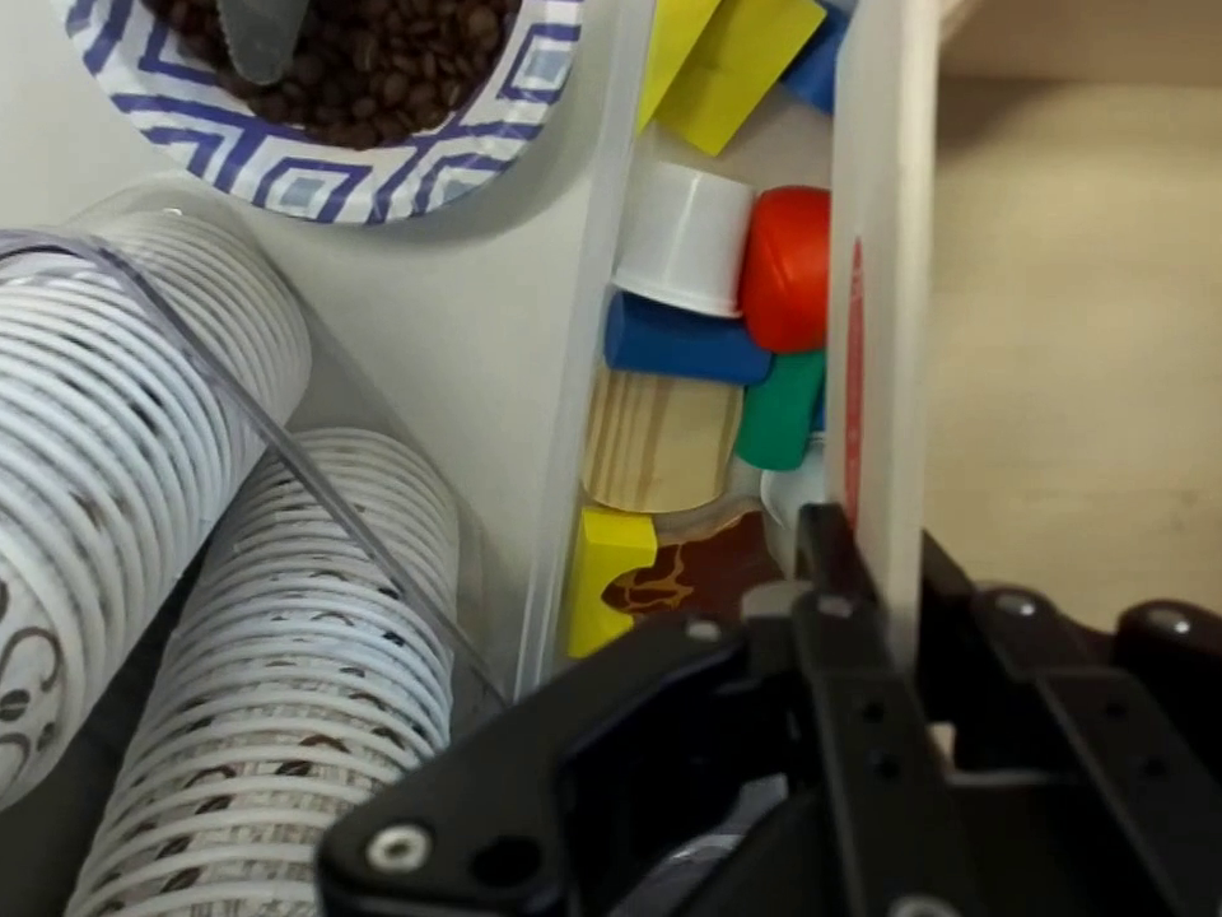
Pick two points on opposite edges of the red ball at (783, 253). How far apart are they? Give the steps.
Actual span ≈ 5.9 cm
Edges: (781, 352), (786, 187)
Apparent span = √((786 - 781)² + (352 - 187)²) = 165 px
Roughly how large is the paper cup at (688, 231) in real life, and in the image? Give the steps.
Actual span ≈ 4.6 cm
Edges: (674, 306), (701, 170)
Apparent span = √((701 - 674)² + (306 - 170)²) = 139 px
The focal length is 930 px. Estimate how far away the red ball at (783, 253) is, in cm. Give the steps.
Distance from the camera = focal length × actual span / apparent span = 930 × 5.9 / 165 = 33.3 cm
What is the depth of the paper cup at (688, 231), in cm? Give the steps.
Distance from the camera = focal length × actual span / apparent span = 930 × 4.6 / 139 = 30.8 cm
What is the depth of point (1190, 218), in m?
0.211
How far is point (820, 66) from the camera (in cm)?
31.8
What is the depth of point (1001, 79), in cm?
20.4
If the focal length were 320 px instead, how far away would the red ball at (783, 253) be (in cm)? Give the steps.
Distance from the camera = focal length × actual span / apparent span = 320 × 5.9 / 165 = 11.4 cm
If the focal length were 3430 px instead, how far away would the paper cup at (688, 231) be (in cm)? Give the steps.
Distance from the camera = focal length × actual span / apparent span = 3430 × 4.6 / 139 = 113.5 cm
